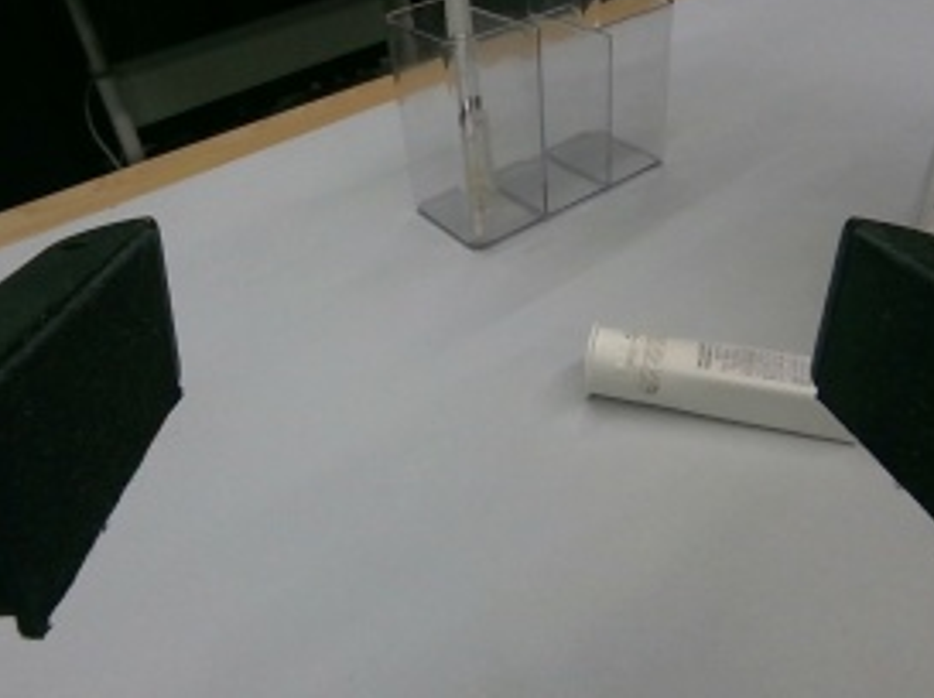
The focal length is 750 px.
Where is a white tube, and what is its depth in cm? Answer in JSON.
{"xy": [733, 381], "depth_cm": 24.0}
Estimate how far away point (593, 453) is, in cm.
24.8
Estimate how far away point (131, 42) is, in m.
1.904
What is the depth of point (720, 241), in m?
0.340
